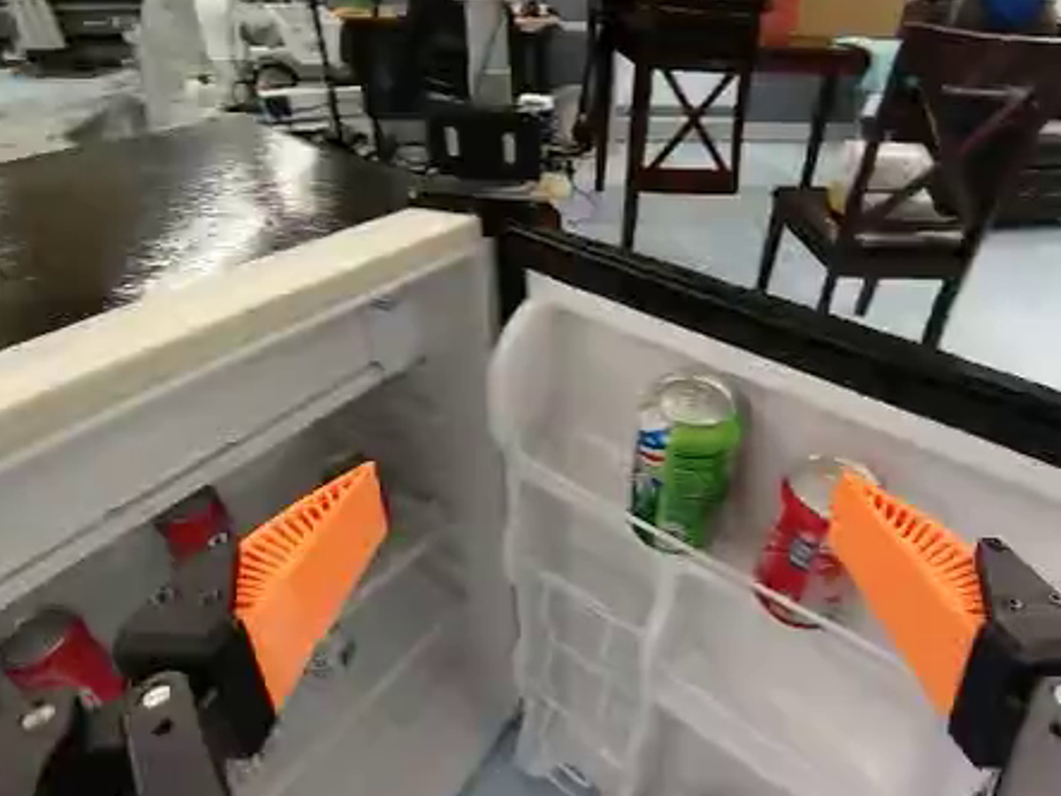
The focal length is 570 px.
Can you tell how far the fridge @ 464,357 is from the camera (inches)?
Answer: Roughly 20.2 inches from the viewpoint.
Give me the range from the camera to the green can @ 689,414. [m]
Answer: About 0.339 meters from the camera.
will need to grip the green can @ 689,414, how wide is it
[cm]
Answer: roughly 5.8 centimeters
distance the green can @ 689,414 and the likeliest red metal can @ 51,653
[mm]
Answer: Roughly 530 millimeters in a straight line.
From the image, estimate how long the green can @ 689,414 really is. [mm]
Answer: Maybe 109 millimeters.
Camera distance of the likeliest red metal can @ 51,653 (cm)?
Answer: The depth is 43.1 centimeters.
